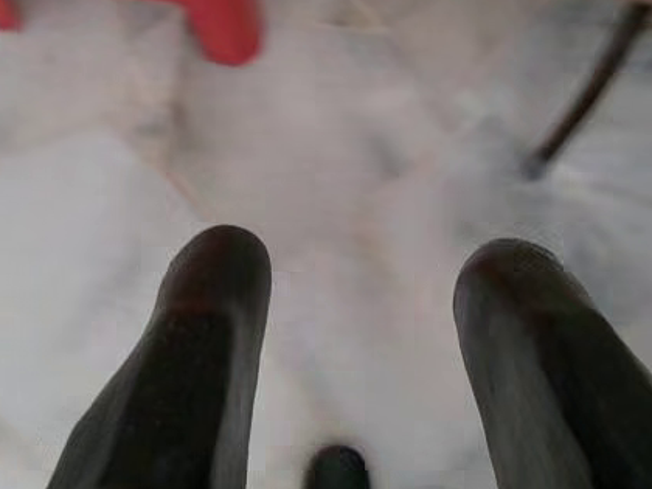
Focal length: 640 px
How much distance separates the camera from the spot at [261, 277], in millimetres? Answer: Roughly 100 millimetres.
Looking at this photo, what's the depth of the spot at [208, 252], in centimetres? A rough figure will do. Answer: That's 9 centimetres.
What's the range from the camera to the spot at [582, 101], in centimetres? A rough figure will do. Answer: Roughly 65 centimetres from the viewpoint.
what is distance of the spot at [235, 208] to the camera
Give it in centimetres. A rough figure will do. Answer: About 70 centimetres from the camera.
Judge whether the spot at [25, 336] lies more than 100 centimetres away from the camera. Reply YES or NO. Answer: NO
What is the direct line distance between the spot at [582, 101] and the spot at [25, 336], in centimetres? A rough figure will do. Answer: Somewhere around 63 centimetres.
